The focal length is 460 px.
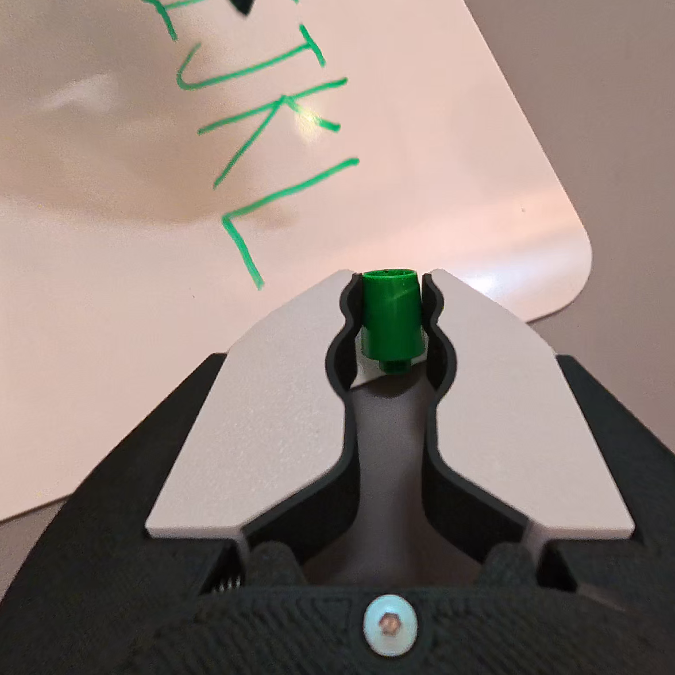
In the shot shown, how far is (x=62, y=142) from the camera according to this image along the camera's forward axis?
0.185m

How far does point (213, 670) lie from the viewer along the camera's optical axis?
0.051 meters

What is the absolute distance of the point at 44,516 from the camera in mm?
158

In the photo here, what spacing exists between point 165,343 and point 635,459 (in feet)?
0.457

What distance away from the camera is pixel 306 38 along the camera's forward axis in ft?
0.581

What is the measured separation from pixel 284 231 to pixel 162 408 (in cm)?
9.1

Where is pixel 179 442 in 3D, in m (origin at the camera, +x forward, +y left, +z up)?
(0.081, 0.025, -0.017)

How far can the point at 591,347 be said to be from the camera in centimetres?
13.8

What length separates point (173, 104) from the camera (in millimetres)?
181

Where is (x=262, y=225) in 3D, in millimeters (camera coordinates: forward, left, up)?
(164, 25, 40)

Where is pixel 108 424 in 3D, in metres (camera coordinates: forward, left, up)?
(0.160, 0.071, -0.027)

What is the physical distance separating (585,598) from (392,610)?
0.85 inches

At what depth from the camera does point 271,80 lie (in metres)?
0.176

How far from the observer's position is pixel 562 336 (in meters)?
0.140

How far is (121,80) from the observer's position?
0.187 metres
